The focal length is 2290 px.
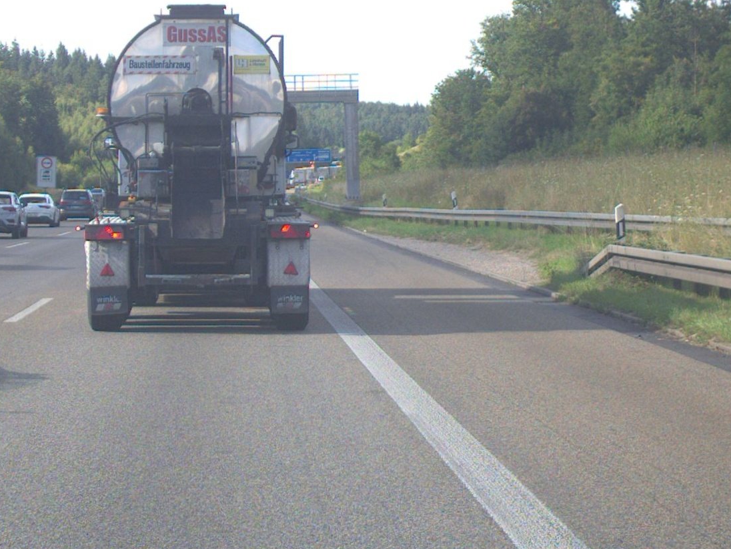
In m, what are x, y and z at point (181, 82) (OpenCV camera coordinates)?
(-2.01, -2.08, 24.84)

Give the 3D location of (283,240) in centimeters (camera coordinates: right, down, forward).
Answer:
(-101, -42, 2822)

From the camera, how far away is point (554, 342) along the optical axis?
23025 millimetres

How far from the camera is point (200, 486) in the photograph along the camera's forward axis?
11.9 m

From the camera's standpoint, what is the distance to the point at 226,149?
2468cm

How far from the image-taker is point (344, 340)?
23.4m

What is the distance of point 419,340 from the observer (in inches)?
920

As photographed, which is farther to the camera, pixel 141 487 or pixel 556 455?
pixel 556 455

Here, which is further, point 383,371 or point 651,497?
point 383,371

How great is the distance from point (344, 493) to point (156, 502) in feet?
3.27

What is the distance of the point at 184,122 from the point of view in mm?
24860

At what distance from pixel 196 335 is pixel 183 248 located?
101cm

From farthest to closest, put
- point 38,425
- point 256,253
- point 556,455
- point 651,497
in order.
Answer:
point 256,253, point 38,425, point 556,455, point 651,497

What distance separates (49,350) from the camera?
71.1ft

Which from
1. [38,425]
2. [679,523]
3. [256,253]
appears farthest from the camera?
[256,253]

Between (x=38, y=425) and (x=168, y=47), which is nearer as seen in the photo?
(x=38, y=425)

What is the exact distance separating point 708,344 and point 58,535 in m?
13.8

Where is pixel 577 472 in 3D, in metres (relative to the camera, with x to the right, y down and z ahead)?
(1.16, 1.07, 12.61)

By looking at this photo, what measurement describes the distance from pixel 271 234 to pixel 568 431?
389 inches

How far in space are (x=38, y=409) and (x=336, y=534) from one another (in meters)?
6.03

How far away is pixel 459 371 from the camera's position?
19376 millimetres

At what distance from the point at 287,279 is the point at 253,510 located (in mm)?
13456

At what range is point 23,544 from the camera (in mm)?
9865
